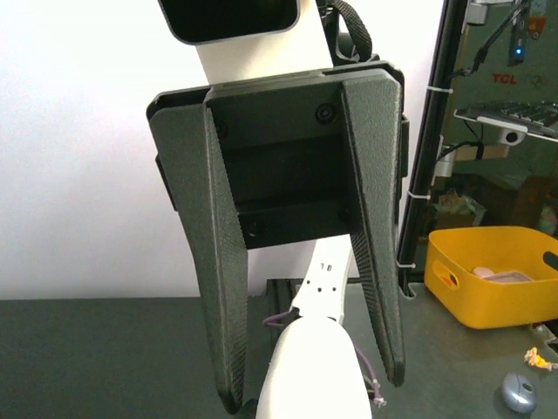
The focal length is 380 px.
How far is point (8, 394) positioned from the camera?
541 millimetres

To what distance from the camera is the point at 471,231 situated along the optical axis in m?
0.822

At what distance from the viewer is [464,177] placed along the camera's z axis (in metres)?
2.757

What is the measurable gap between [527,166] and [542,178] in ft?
0.616

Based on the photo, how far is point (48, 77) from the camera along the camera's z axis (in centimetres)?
64.9

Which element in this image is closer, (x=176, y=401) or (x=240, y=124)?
(x=240, y=124)

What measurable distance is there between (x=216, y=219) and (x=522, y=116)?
0.676 metres

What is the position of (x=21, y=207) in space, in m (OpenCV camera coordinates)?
(-0.468, -0.004, 0.728)

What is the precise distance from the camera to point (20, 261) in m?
0.769

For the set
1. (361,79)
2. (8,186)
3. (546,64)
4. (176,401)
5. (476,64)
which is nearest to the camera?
(361,79)

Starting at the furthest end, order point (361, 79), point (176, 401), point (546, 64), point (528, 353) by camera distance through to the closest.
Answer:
point (546, 64), point (528, 353), point (176, 401), point (361, 79)

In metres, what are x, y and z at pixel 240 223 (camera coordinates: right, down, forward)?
(-0.015, 0.006, 0.154)

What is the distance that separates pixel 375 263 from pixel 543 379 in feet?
2.199

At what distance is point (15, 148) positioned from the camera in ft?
2.257

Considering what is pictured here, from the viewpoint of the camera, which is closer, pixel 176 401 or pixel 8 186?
pixel 176 401

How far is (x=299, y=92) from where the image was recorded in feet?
0.429

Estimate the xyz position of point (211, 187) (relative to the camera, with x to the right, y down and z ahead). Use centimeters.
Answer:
(-2.0, -0.7, 11.6)

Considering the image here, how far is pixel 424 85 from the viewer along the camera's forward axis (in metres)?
0.685

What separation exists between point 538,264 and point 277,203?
2.975 ft

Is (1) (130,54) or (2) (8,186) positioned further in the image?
(2) (8,186)

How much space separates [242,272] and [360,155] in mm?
58

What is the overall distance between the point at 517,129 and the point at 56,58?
2.480ft

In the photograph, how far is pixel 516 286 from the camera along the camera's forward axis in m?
0.631
